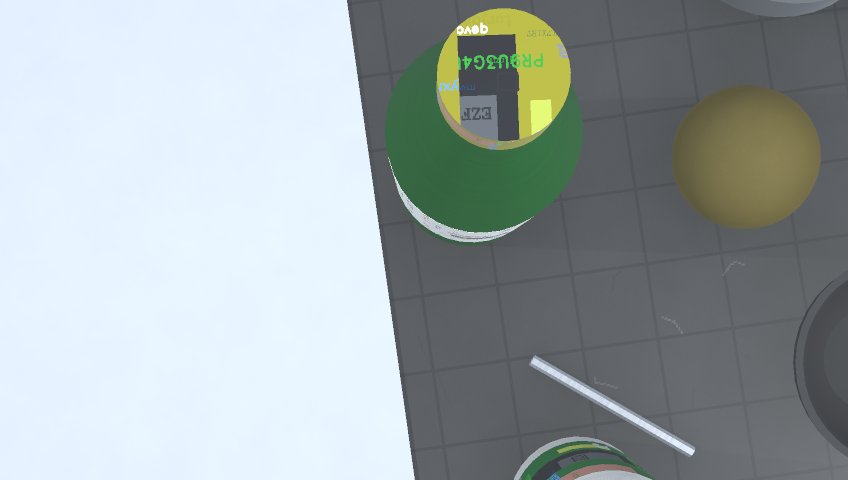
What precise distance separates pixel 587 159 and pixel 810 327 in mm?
113

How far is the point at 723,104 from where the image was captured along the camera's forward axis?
1.483ft

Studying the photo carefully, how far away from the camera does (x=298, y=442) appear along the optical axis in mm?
1352

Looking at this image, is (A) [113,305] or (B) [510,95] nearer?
(B) [510,95]

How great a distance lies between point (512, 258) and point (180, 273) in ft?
3.021

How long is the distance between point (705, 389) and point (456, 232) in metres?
0.157

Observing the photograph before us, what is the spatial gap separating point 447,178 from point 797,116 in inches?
7.09

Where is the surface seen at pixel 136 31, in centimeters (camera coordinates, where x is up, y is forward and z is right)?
(24.1, 137.2, -33.2)

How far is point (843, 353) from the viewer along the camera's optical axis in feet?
1.607

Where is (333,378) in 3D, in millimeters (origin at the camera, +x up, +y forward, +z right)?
(-158, 1355, -103)

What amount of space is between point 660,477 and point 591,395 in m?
0.045

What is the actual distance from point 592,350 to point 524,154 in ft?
0.665

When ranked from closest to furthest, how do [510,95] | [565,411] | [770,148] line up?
[510,95]
[770,148]
[565,411]

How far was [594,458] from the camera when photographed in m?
0.429

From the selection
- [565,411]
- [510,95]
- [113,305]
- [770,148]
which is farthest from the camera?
[113,305]

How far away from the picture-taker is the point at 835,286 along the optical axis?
0.462 meters

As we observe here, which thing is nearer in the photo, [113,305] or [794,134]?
[794,134]

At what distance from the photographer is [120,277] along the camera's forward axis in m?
1.360

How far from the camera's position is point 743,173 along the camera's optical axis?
1.452 ft

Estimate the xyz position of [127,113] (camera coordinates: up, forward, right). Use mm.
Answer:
(146, 1368, -341)

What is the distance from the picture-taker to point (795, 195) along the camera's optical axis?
1.476 ft

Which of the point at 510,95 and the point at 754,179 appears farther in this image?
the point at 754,179

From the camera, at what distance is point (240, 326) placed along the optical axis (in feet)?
4.454
